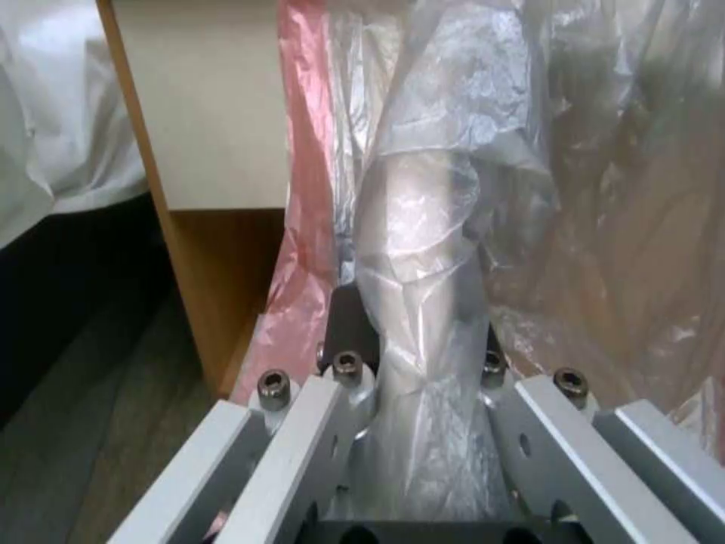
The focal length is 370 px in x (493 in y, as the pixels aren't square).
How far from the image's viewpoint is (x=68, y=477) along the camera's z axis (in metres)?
0.487

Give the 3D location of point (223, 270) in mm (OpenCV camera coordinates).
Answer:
(-194, -2, 516)

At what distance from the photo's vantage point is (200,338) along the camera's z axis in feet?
1.537

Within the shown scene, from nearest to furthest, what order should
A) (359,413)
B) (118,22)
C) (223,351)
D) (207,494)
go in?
(207,494)
(359,413)
(118,22)
(223,351)

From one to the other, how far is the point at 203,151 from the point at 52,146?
0.129m

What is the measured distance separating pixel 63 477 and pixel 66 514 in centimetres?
4.8

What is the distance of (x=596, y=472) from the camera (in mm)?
65

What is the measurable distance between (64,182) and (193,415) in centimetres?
30.6

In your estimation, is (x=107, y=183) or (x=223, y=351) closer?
(x=107, y=183)

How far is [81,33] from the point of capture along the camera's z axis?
1.211 feet

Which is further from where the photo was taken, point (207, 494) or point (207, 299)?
point (207, 299)

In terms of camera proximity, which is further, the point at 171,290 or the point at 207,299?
the point at 171,290

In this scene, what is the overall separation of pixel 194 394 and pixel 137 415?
0.265 feet

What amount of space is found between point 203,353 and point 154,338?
9.20 inches

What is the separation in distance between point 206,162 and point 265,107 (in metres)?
0.077

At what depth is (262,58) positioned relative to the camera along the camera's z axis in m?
0.309

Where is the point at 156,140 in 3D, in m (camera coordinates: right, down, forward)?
(-0.196, -0.094, 0.351)

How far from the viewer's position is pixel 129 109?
1.118 feet

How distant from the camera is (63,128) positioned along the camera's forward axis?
34.0 centimetres

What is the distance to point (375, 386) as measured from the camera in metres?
0.097

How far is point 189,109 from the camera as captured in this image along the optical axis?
33.4cm

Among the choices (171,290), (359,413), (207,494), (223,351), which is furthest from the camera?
(171,290)

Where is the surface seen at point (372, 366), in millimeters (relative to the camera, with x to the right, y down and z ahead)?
(3, 19, 101)
